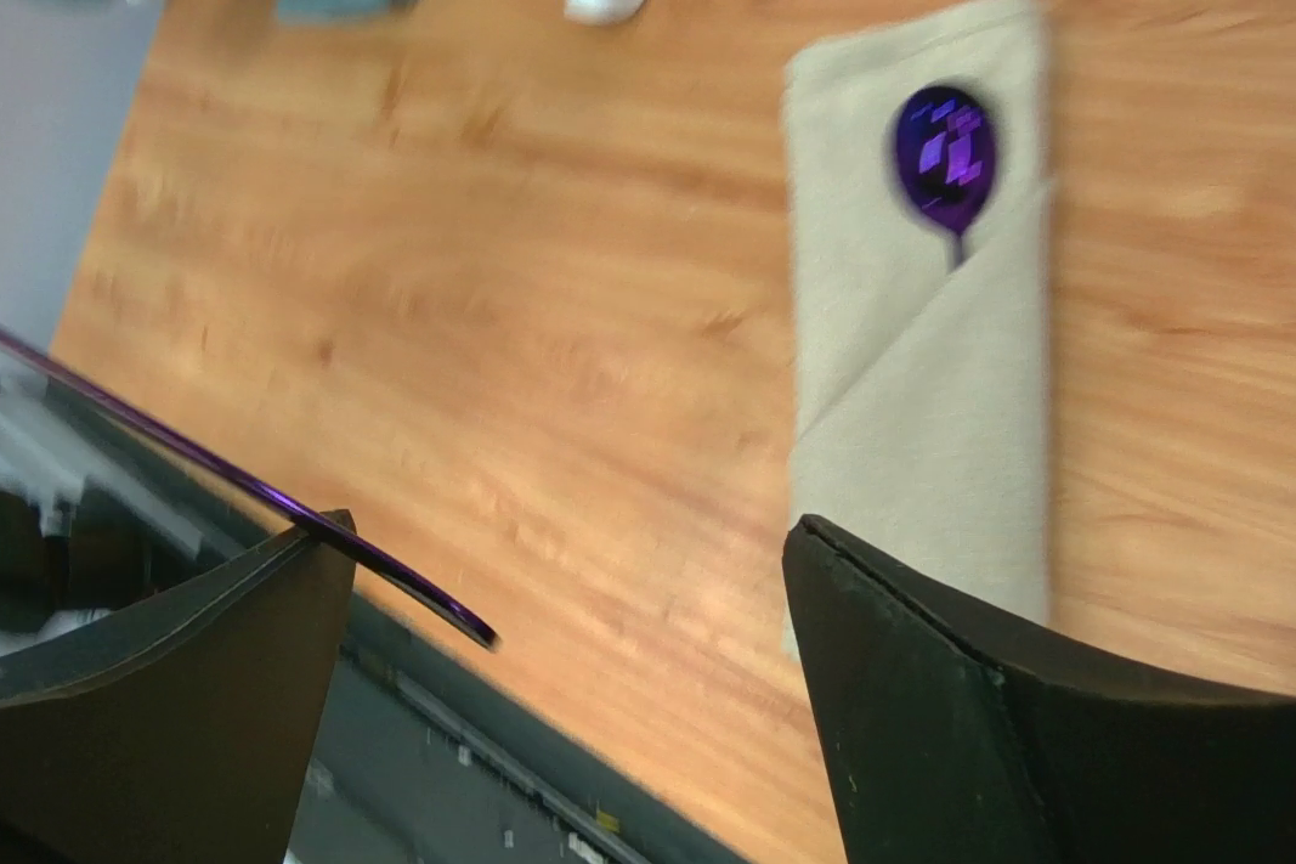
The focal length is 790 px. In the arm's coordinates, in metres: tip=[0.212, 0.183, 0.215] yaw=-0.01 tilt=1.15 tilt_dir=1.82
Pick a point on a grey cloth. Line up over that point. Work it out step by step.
Grey cloth: at (920, 445)
Spot straight below the gripper: (821, 559)
Offset right in the image ≈ 0.044 m
Offset up in the image ≈ 0.039 m
Image right, in the arm's axes = (cos(yaw), sin(yaw)) = (cos(-0.01), sin(-0.01)) = (1.000, -0.010)
Image up, in the arm's axes = (-sin(yaw), cos(yaw)) = (0.010, 1.000)
Move = offset right × image right + offset up × image up = 0.044 × (1.000, -0.010) + 0.039 × (0.010, 1.000) = (0.044, 0.039) m
Target = tip + move = (0.212, 0.183) + (0.044, 0.039) = (0.256, 0.222) m
Distance to move = √(0.044² + 0.039²) = 0.059 m
Already lined up (within 0.02 m)? 0.059 ≥ 0.02, so no
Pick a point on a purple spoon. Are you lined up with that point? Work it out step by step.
Purple spoon: at (946, 144)
Spot straight below the gripper: (821, 559)
Offset right in the image ≈ 0.065 m
Offset up in the image ≈ 0.148 m
Image right, in the arm's axes = (cos(yaw), sin(yaw)) = (cos(-0.01), sin(-0.01)) = (1.000, -0.010)
Image up, in the arm's axes = (-sin(yaw), cos(yaw)) = (0.010, 1.000)
Move = offset right × image right + offset up × image up = 0.065 × (1.000, -0.010) + 0.148 × (0.010, 1.000) = (0.066, 0.147) m
Target = tip + move = (0.212, 0.183) + (0.066, 0.147) = (0.278, 0.330) m
Distance to move = √(0.066² + 0.147²) = 0.161 m
Lined up (within 0.02 m)? 0.161 ≥ 0.02, so no
